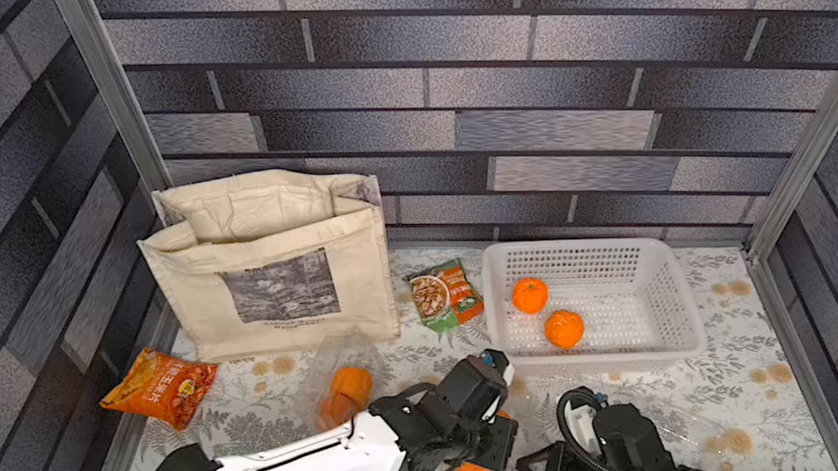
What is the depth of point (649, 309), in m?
1.11
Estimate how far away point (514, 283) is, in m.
1.13
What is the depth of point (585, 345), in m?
1.08
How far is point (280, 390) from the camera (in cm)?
102.4
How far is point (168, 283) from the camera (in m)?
0.91
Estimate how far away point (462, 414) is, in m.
0.65
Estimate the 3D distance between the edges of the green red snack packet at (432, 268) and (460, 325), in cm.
12.7
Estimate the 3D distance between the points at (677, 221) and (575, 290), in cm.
29.7
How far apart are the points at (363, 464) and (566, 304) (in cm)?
68.2
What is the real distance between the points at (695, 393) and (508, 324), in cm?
34.4
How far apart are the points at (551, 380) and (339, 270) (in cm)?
40.9
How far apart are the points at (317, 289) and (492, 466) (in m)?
0.42
